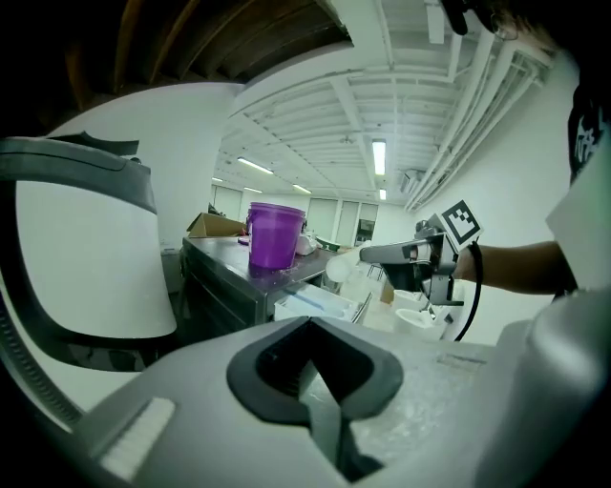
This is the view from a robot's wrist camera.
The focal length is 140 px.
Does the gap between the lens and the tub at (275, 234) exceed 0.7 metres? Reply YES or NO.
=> NO
